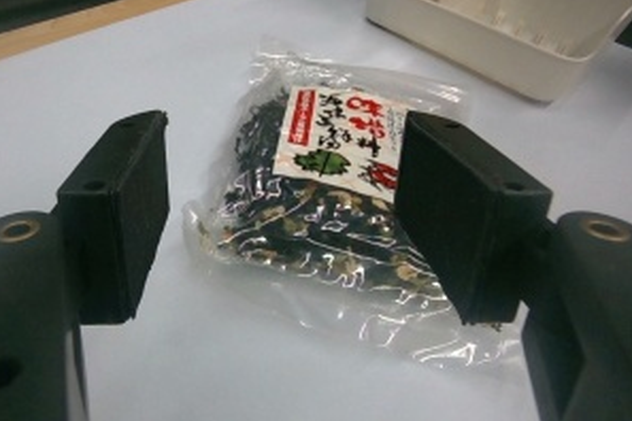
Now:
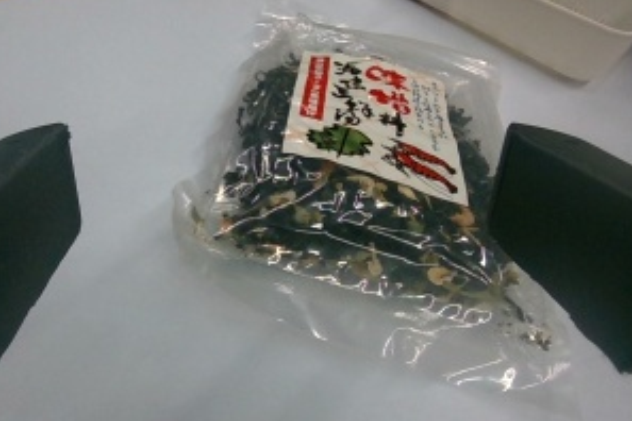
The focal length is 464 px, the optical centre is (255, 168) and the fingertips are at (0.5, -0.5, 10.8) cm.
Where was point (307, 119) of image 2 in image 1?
[294, 145]
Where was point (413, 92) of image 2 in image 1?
[388, 118]
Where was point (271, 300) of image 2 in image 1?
[266, 296]
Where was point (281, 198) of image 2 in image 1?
[273, 212]
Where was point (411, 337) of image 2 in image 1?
[382, 322]
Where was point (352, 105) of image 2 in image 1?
[333, 132]
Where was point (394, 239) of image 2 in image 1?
[368, 243]
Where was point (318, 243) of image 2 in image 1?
[303, 248]
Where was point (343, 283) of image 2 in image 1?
[324, 279]
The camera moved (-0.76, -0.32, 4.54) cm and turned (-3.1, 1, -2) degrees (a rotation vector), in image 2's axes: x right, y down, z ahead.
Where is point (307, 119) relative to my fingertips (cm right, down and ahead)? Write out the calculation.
Same point in image 1: (294, 145)
Lens distortion: small
With the camera's turn undone = (294, 145) rotated by (3.1, -1, 2) degrees = (287, 121)
Disparity in x = 287 - 307 = -20 px
Pixels from centre = 287 - 255 = 32 px
Depth = (focal length * move right - pixels from centre * move ahead) / disparity = (464 * (-0.76) - 32 * 4.54) / (-20) = (-352.64 - 145.28) / (-20) = -497.92 / (-20) = 24.9 cm
Right of the camera = (x - centre x) * depth / focal length = (307 - 255) * 24.9 / 464 = 2.8 cm
Down from the camera = (y - centre y) * depth / focal length = (119 - 168) * 24.9 / 464 = -2.6 cm
Offset = (right, down, depth) - fingertips = (2.8, -2.6, 24.9) - (0.5, -0.5, 10.8) = (2.3, -2.1, 14.1) cm
If I closed now, would that point be between the fingertips? no
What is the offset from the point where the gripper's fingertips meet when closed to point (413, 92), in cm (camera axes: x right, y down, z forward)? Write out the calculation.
Same point in image 1: (388, 118)
Lens distortion: small
With the camera's turn undone = (388, 118) rotated by (3.1, -1, 2) degrees = (382, 97)
Disparity in x = 382 - 413 = -31 px
Pixels from centre = 382 - 255 = 127 px
Depth = (focal length * move right - pixels from centre * move ahead) / disparity = (464 * (-0.76) - 127 * 4.54) / (-31) = (-352.64 - 576.58) / (-31) = -929.22 / (-31) = 30.0 cm
Right of the camera = (x - centre x) * depth / focal length = (413 - 255) * 30.0 / 464 = 10.2 cm
Down from the camera = (y - centre y) * depth / focal length = (92 - 168) * 30.0 / 464 = -4.9 cm
Offset = (right, down, depth) - fingertips = (10.2, -4.9, 30.0) - (0.5, -0.5, 10.8) = (9.7, -4.4, 19.2) cm
If I closed now, would that point be between the fingertips? no
